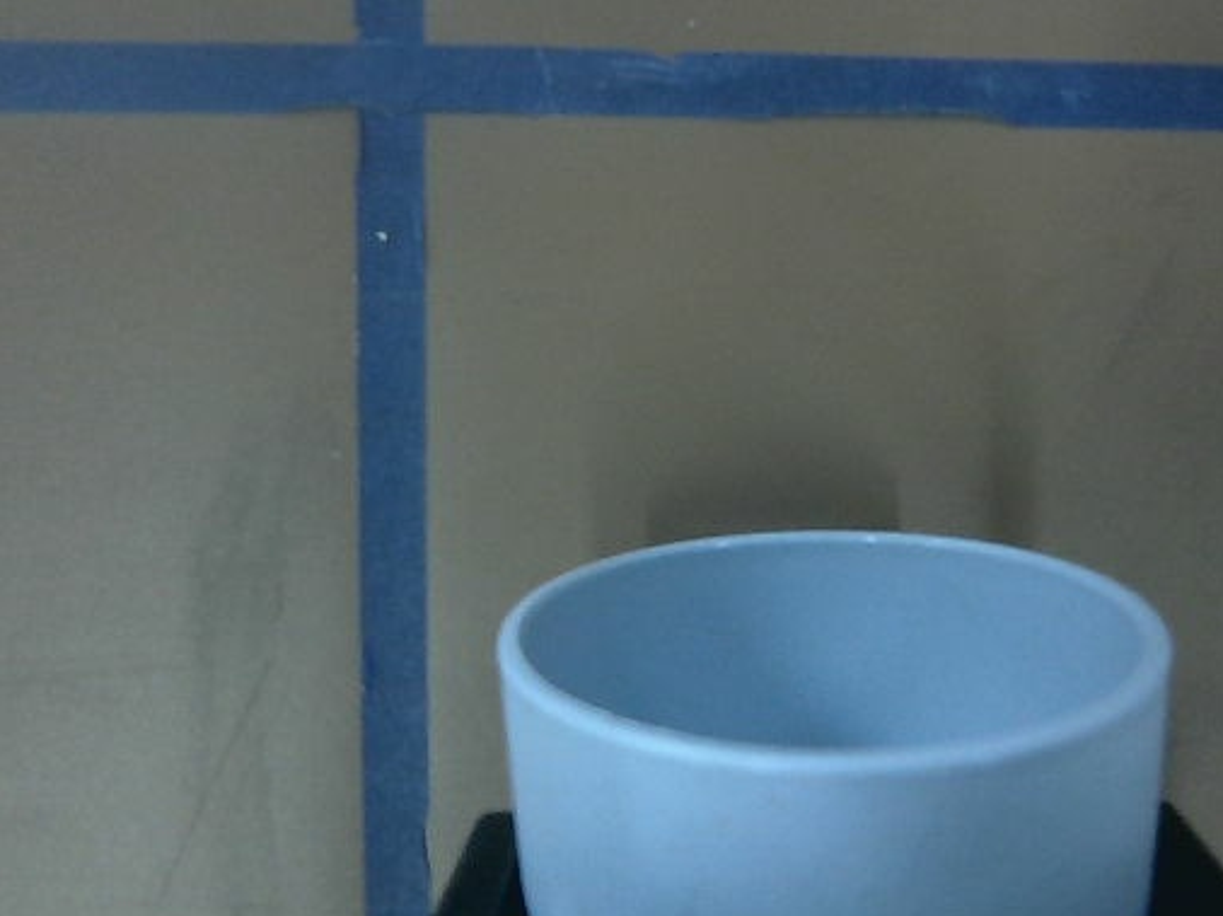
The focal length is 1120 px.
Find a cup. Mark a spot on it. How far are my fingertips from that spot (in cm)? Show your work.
Where the fingertips would meet: at (820, 849), depth ~ 16.0 cm
Cup: at (837, 774), depth ~ 9.6 cm
Ahead = object depth - fingertip depth = 9.6 - 16.0 = -6.4 cm
Right of the fingertips ~ -0.3 cm
Down from the fingertips ~ -3.0 cm
Total distance = sqrt(ahead**2 + right**2 + down**2) = sqrt((-6.4)**2 + (-0.3)**2 + (-3.0)**2) = 7.1 cm
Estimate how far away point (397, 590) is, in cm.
17.0
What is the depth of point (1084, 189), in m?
0.172
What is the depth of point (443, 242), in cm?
16.7
